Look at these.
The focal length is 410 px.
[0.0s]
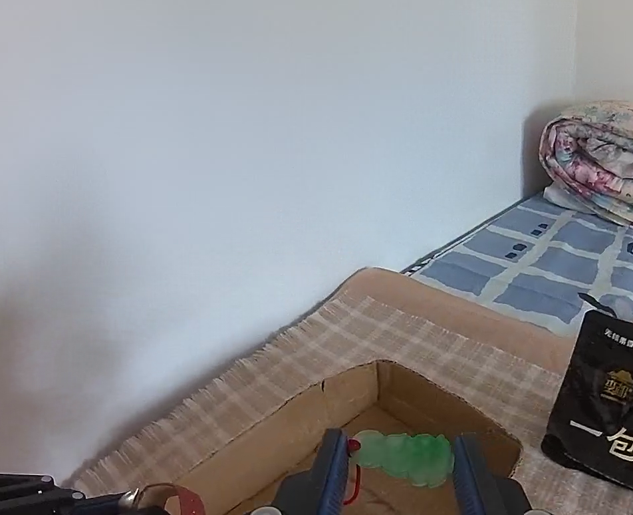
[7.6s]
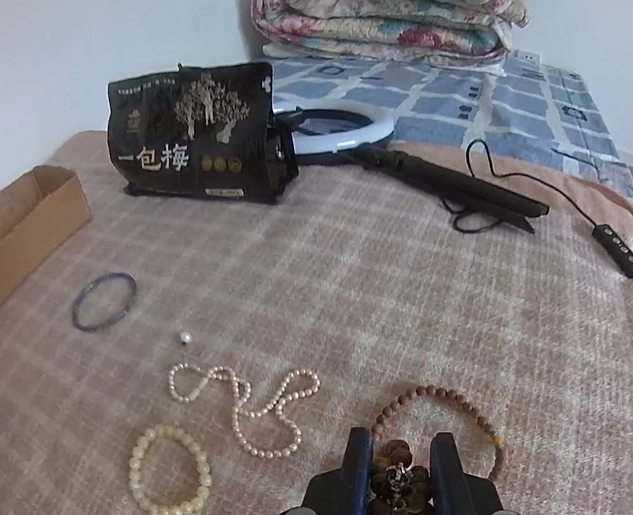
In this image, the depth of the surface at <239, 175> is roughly 41.9 centimeters.
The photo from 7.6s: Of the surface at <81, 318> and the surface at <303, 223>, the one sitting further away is the surface at <303, 223>.
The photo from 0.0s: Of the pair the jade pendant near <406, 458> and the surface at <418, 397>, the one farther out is the surface at <418, 397>.
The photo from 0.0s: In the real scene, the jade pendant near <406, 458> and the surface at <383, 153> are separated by 52.9 centimeters, point to point.
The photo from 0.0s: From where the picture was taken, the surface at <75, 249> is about 33.0 centimeters away.
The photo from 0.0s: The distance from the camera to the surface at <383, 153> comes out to 59.0 centimeters.
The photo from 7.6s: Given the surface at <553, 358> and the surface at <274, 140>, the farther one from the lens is the surface at <274, 140>.
